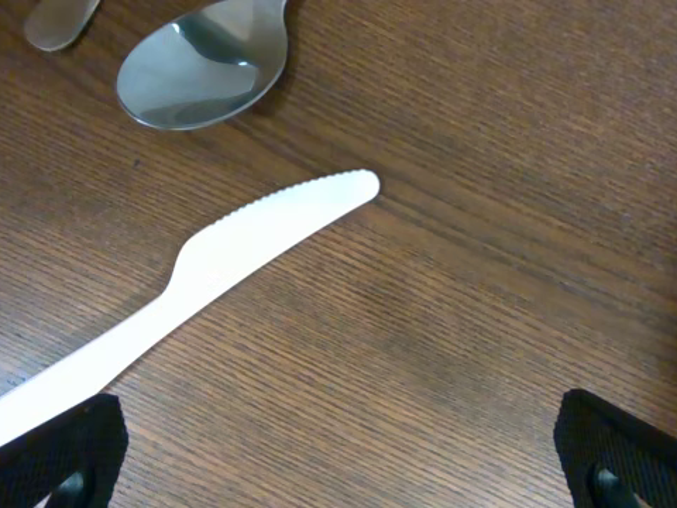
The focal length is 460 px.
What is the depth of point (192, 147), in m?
0.164
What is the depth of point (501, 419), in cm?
15.8
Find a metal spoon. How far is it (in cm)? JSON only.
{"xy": [203, 68], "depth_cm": 16.1}
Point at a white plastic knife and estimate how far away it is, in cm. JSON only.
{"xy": [250, 237], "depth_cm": 16.0}
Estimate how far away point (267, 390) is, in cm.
15.9
